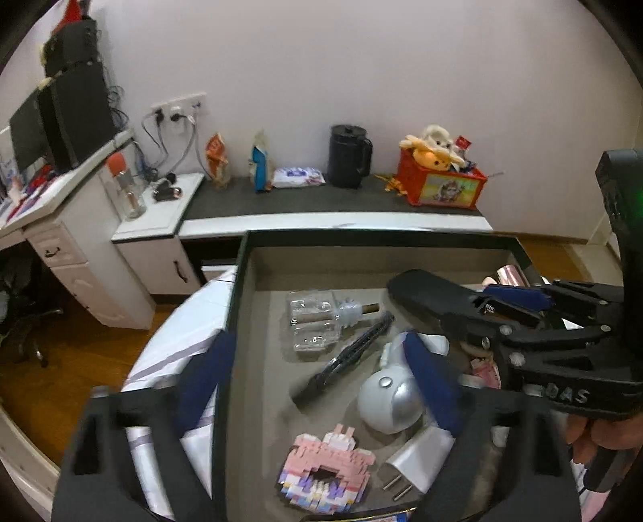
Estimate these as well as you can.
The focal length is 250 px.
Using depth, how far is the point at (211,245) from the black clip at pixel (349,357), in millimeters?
Straight-line distance, the point at (211,245) to the black clip at pixel (349,357): 751 millimeters.
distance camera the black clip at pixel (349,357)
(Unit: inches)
In this image, the depth of the black clip at pixel (349,357) is roughly 6.7 inches.
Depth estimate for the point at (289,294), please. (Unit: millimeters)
The distance between the lens and the point at (289,294) is 211 millimeters.
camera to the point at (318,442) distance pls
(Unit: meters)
From the lens, the point at (318,442) is about 0.121 meters away.
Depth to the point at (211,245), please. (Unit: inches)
Looking through the camera, the point at (211,245) is about 31.6 inches away.
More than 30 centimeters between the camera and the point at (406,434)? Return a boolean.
False
